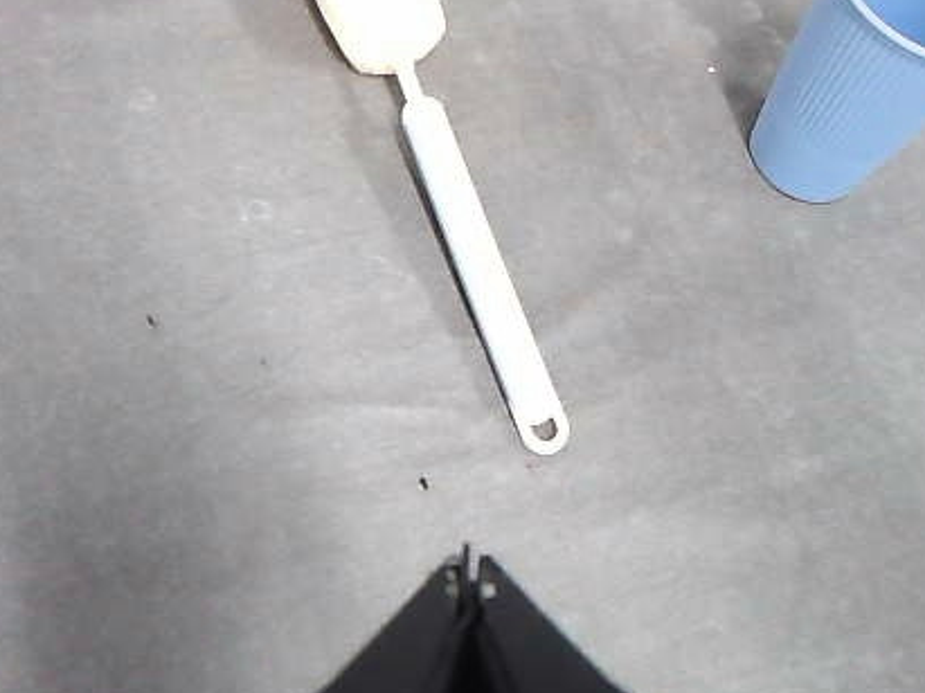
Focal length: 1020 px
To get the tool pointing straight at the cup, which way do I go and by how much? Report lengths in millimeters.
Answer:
Right: 195 mm, up: 67 mm.
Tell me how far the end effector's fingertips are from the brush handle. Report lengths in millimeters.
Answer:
About 276 mm.
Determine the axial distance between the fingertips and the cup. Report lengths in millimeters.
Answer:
About 362 mm.
